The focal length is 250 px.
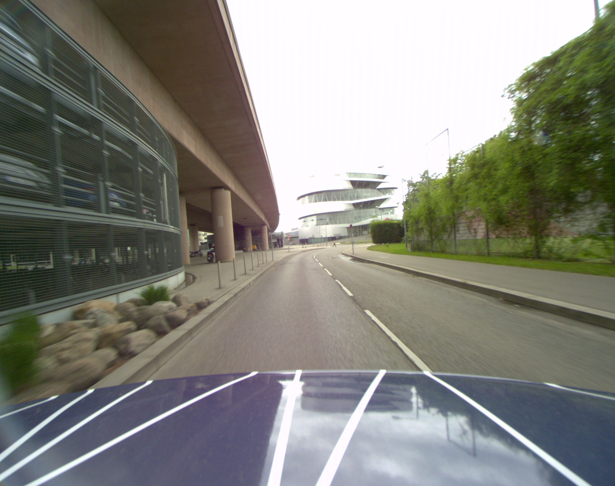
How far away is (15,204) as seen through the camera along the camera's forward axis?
16.2 ft

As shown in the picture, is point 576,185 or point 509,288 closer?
point 509,288

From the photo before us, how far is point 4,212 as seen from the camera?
390cm

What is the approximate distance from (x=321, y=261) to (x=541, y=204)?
14.6 metres

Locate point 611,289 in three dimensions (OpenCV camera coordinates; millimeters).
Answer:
(7158, 1103, 6146)

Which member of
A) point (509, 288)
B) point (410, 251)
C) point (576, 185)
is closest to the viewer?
point (509, 288)

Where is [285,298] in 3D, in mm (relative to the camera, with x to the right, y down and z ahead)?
(-686, 1689, 7487)

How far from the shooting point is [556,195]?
9478 millimetres

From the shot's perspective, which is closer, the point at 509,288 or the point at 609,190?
the point at 509,288

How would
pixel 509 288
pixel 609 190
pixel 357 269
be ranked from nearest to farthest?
pixel 509 288, pixel 609 190, pixel 357 269

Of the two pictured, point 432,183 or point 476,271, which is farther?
point 432,183

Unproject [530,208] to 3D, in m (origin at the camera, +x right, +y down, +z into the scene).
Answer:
(9.17, -1.44, 10.67)

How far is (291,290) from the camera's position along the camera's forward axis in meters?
8.77

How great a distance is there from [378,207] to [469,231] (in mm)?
41490

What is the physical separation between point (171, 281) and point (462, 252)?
16.2m

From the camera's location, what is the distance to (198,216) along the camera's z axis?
5767 cm

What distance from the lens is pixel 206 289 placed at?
30.5ft

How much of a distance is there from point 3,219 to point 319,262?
18.1m

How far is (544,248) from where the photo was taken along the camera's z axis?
10517 millimetres

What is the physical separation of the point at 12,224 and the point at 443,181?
1815cm

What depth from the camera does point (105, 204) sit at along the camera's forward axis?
6.16 metres

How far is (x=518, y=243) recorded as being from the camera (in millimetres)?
11777

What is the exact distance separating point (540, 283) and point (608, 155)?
16.4 ft
